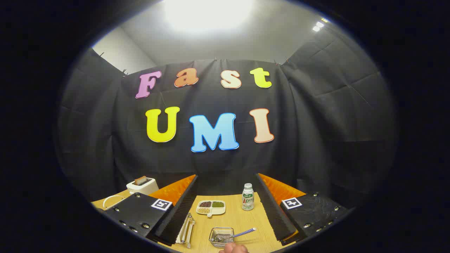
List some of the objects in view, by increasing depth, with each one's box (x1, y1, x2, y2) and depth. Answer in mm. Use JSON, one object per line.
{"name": "white bottle", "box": [242, 183, 254, 210], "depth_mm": 426}
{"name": "white divided food tray", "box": [196, 200, 226, 218], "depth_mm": 439}
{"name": "yellow letter", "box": [145, 106, 180, 142], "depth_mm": 768}
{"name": "purple letter", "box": [135, 71, 162, 99], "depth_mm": 787}
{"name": "blue letter", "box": [189, 113, 239, 152], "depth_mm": 804}
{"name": "orange letter", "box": [249, 108, 274, 143], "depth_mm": 816}
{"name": "orange letter", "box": [174, 68, 199, 87], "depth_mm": 839}
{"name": "orange letter", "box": [221, 70, 242, 89], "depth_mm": 863}
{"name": "yellow letter", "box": [250, 67, 272, 88], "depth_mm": 899}

